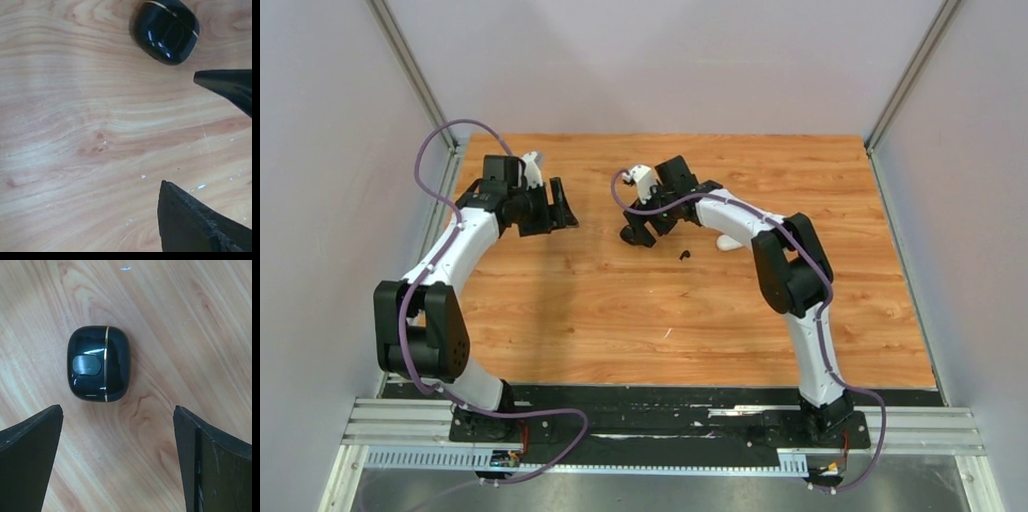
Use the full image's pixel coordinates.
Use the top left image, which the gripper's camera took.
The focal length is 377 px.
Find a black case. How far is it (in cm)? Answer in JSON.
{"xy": [166, 28], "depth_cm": 27.6}
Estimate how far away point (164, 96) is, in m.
0.316
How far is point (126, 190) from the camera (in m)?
0.321
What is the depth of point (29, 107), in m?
0.268
